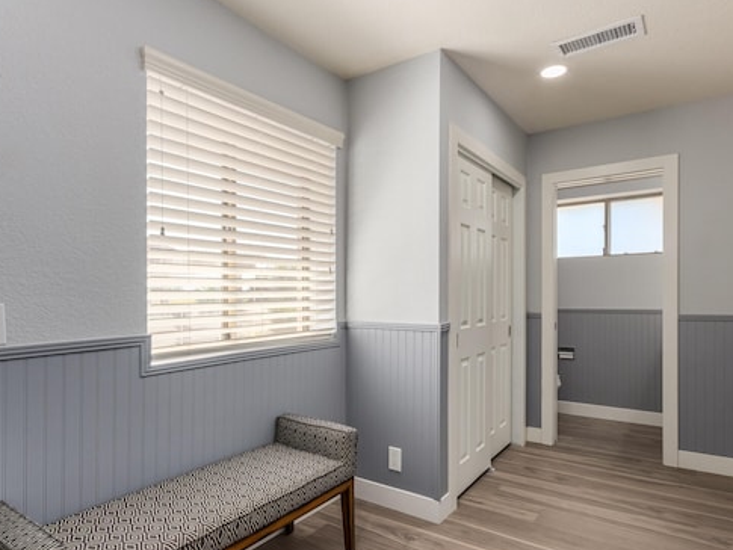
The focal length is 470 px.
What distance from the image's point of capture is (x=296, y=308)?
2540mm

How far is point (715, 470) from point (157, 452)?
3.39 meters

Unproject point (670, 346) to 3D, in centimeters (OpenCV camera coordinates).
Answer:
(211, 50, 312)

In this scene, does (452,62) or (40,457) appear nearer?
(40,457)

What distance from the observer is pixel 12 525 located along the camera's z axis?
1.29 meters

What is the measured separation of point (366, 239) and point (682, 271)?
2.20 m

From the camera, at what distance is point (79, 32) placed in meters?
1.69

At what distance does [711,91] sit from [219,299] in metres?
3.23

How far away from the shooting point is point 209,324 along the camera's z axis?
6.85ft

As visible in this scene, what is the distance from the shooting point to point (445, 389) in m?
2.50

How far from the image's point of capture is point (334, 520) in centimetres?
246

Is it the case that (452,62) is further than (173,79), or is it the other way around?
(452,62)

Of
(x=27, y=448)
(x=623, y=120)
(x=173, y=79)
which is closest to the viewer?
(x=27, y=448)

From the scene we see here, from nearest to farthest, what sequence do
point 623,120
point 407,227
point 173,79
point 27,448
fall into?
1. point 27,448
2. point 173,79
3. point 407,227
4. point 623,120

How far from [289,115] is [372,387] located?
1555mm

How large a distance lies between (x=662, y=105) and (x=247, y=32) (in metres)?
2.74

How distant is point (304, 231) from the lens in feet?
8.46

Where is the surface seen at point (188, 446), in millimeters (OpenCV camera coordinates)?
(-739, 717, 1956)

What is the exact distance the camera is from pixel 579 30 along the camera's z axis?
2.29m

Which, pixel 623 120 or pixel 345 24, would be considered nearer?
pixel 345 24

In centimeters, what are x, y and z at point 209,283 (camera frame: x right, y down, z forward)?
(-69, 4, 209)

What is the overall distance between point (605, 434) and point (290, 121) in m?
3.56

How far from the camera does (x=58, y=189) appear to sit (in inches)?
63.6
